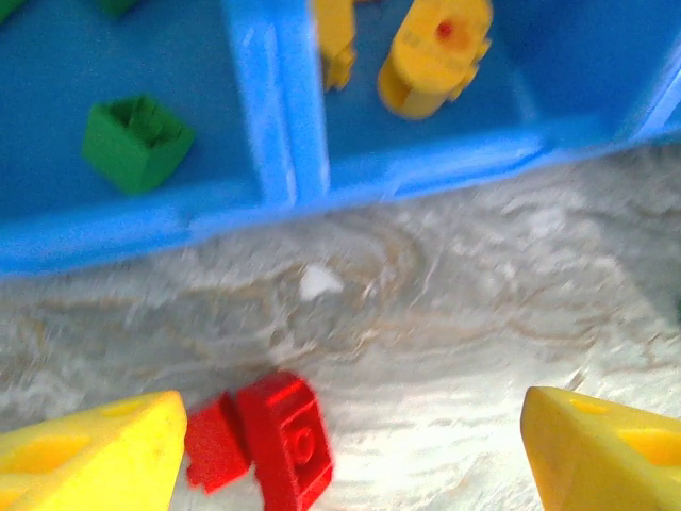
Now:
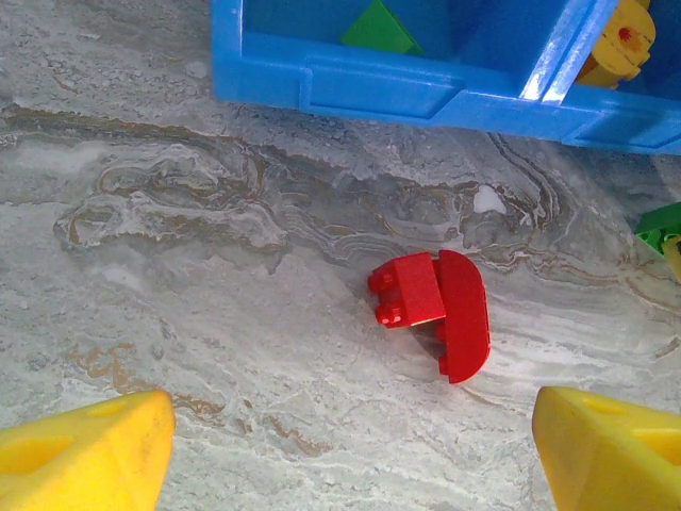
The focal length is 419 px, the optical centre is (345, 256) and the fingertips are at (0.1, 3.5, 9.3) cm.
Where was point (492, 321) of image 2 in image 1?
[342, 423]
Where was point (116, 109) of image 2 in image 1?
out of view
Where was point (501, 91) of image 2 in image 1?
[240, 204]
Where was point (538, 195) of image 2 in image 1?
[383, 254]
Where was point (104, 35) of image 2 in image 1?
out of view
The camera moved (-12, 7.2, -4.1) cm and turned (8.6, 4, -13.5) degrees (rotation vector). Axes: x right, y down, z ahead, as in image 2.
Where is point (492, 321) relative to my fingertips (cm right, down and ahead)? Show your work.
In image 1: (342, 423)
Lens distortion: small
Corrected for the turn = (342, 423) rotated by (-8.6, -4, 13.5) degrees = (262, 492)
Parallax in x = 262 − 492 = -230 px
Pixels from centre = 262 − 345 = -83 px
Depth = (focal length × move right − pixels from centre × move ahead) / parallax = (419 × (-12) − (-83) × (-4.1)) / (-230) = (-5028 − 340.3) / (-230) = -5368.3 / (-230) = 23.3 cm
Right of the camera = (x − centre x) × depth / focal length = (492 − 345) × 23.3 / 419 = 8.2 cm
Down from the camera = (y − centre y) × depth / focal length = (321 − 256) × 23.3 / 419 = 3.6 cm
From the fingertips = (right, down, depth) − fingertips = (8.2, 3.6, 23.3) − (0.1, 3.5, 9.3) = (8.1, 0.1, 14.0) cm
Is that point where the fingertips would close? no
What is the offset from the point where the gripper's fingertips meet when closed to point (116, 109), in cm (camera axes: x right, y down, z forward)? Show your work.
In image 1: out of view, so can't triangulate
Depth ≈ 20.7 cm
Right of the camera ≈ -11.5 cm
Down from the camera ≈ -7.4 cm
From the fingertips = (right, down, depth) − fingertips = (-11.5, -7.4, 20.7) − (0.1, 3.5, 9.3) = (-11.6, -10.9, 11.4) cm
Is that point where the fingertips would close? no
